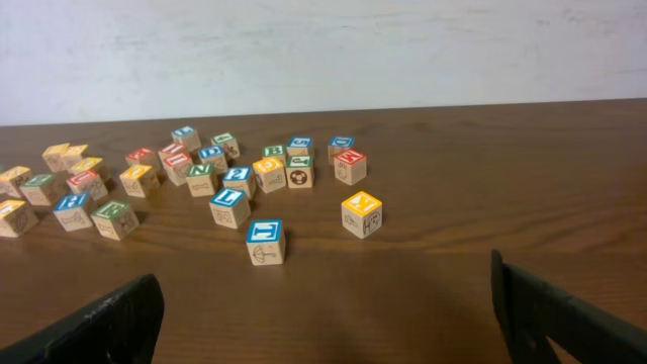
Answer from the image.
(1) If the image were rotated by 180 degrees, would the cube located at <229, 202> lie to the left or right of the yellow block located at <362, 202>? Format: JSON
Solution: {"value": "right"}
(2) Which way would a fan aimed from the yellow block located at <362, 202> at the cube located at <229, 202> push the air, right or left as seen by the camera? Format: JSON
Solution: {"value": "left"}
